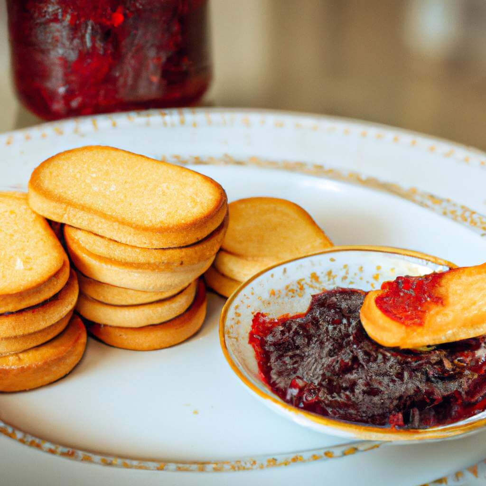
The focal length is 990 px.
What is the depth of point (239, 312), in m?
0.317
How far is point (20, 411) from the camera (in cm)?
30.6
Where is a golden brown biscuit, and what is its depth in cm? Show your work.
Location: (120, 213)
Endpoints: (30, 179), (225, 213)
Span in pixels = √((225 - 30)² + (213 - 179)²) = 198 px
Actual span ≈ 6.5 cm
Distance = focal length × actual span / span in pixels = 990 × 6.5 / 198 = 32.5 cm
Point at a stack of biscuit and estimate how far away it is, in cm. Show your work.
Location: (134, 241)
Endpoints: (84, 147), (186, 339)
Span in pixels = √((186 - 84)² + (339 - 147)²) = 217 px
Actual span ≈ 7.0 cm
Distance = focal length × actual span / span in pixels = 990 × 7.0 / 217 = 31.9 cm
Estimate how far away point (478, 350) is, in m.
0.296
